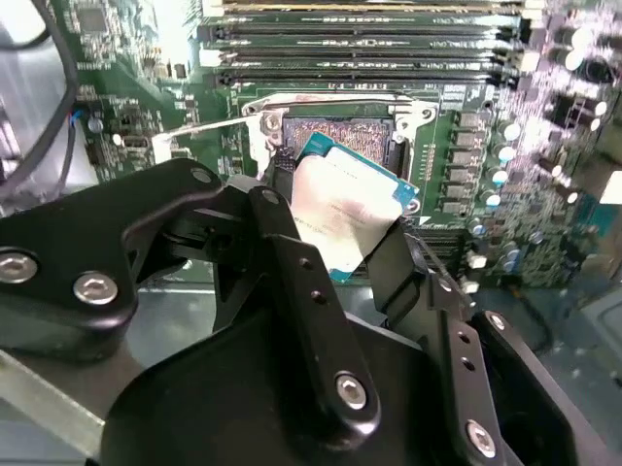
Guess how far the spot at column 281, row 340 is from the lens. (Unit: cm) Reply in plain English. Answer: The spot at column 281, row 340 sits 7.3 centimeters from the camera.
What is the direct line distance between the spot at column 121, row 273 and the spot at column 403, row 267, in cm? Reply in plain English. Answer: As the crow flies, the spot at column 121, row 273 to the spot at column 403, row 267 is 9.1 centimeters.
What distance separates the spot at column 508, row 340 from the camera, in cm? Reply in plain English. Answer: The spot at column 508, row 340 appears at a camera distance of 10.4 centimeters.
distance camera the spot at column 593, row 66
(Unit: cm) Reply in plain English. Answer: The distance between the camera and the spot at column 593, row 66 comes out to 18.8 centimeters.
